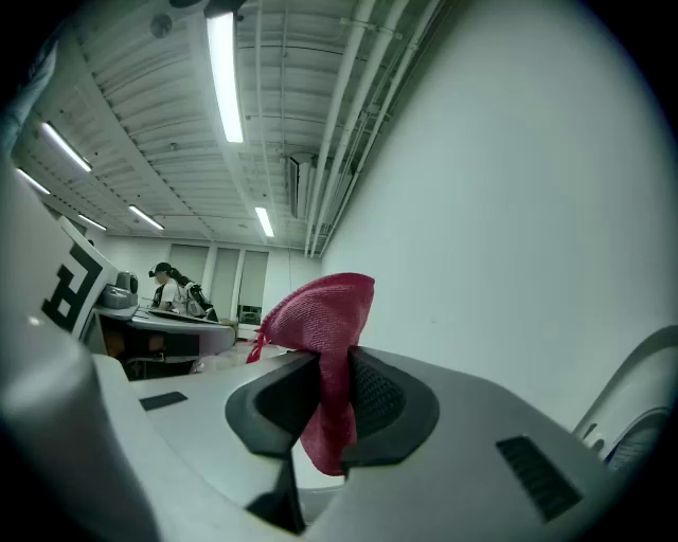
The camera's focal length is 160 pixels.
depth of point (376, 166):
134.8 centimeters.
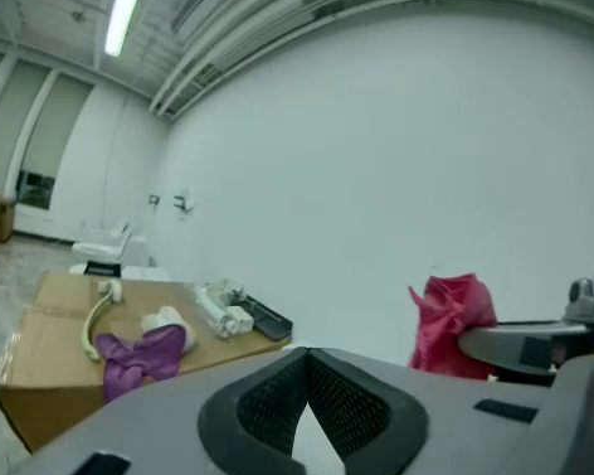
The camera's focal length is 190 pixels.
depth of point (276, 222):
85.6 centimeters.
